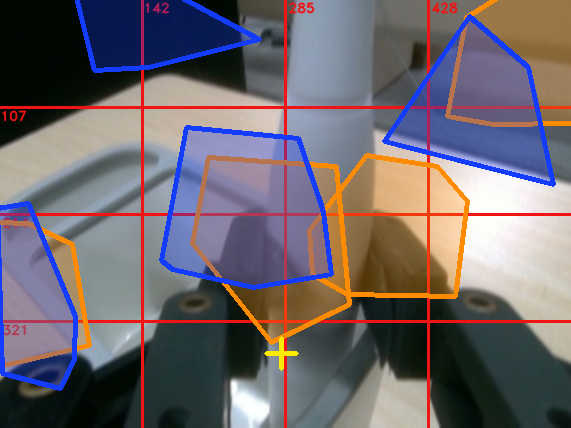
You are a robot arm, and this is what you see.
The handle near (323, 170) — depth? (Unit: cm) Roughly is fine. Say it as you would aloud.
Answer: Eight centimetres
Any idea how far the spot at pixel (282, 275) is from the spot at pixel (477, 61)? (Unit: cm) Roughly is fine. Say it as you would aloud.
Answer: Two hundred forty centimetres
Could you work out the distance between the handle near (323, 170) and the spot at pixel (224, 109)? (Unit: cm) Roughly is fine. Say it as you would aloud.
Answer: Thirty-nine centimetres
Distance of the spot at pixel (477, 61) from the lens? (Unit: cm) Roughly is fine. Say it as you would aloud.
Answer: Two hundred nine centimetres
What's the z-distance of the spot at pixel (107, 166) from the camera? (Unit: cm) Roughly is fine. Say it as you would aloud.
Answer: Eighteen centimetres
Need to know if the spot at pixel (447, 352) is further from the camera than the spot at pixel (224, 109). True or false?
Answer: False
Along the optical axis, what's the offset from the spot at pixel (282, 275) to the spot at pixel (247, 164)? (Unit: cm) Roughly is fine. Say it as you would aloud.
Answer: Twenty-eight centimetres
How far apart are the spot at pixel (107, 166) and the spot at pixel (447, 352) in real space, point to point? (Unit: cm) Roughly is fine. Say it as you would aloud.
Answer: Sixteen centimetres
